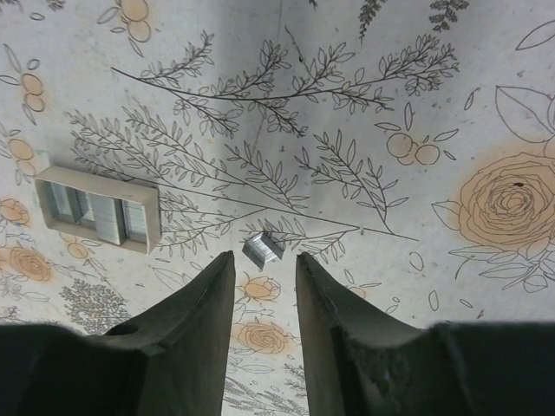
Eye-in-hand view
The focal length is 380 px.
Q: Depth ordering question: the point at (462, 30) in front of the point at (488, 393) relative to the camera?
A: nope
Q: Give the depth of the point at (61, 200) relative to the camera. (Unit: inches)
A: The photo places the point at (61, 200) at a depth of 6.9 inches.
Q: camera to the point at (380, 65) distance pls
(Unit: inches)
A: The point at (380, 65) appears at a camera distance of 4.9 inches.
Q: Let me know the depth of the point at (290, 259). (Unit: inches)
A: The camera's distance to the point at (290, 259) comes out to 6.9 inches.
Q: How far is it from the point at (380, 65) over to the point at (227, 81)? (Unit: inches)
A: The point at (380, 65) and the point at (227, 81) are 2.1 inches apart.
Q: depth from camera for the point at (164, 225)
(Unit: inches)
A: The depth of the point at (164, 225) is 7.1 inches.
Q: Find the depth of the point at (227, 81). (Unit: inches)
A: The point at (227, 81) appears at a camera distance of 5.4 inches.
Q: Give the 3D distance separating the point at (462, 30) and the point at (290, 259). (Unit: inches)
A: The vector from the point at (462, 30) to the point at (290, 259) has a length of 4.4 inches.
